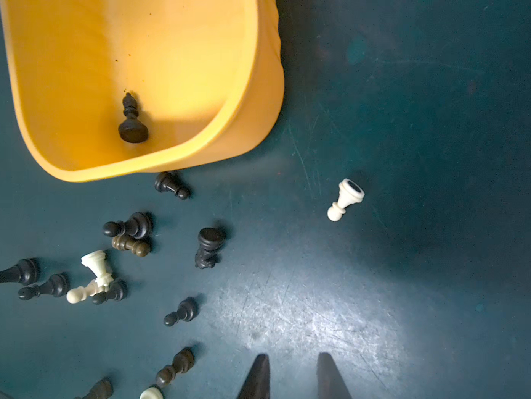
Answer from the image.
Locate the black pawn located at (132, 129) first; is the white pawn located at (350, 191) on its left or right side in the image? right
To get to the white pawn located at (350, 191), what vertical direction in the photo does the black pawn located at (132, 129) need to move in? down
